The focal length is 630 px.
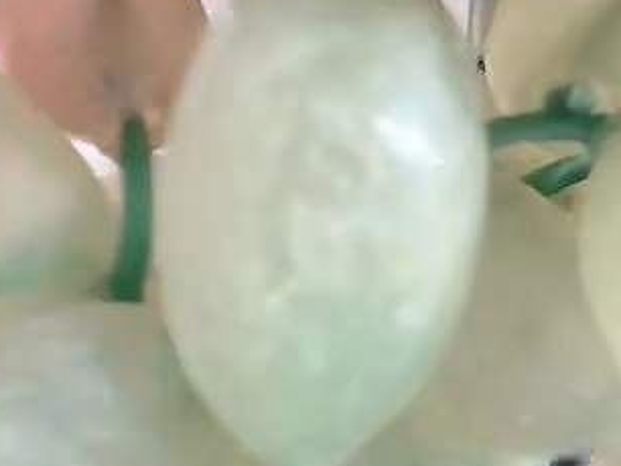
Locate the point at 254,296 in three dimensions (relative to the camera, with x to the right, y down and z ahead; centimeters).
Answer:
(-0.5, 0.6, 6.5)

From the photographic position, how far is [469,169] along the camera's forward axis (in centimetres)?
6.0

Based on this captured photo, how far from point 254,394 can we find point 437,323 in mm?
20

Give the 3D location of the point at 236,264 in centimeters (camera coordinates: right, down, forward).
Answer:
(-0.7, 0.3, 6.5)

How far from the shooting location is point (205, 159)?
2.57 inches

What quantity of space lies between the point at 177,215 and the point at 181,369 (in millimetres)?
17

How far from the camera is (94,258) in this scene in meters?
0.077

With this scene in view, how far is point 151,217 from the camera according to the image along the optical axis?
7.5cm

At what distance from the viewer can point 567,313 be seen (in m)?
0.064

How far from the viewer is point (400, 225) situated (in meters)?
0.060

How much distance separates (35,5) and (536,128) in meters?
0.090

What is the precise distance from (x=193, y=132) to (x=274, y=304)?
0.019 meters

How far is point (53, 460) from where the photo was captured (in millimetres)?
70

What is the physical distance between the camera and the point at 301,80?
6.0cm

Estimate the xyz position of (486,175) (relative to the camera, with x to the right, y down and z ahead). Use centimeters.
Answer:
(1.8, -0.6, 6.2)

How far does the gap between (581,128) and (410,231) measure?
2.2 cm

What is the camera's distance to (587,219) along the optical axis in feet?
0.195
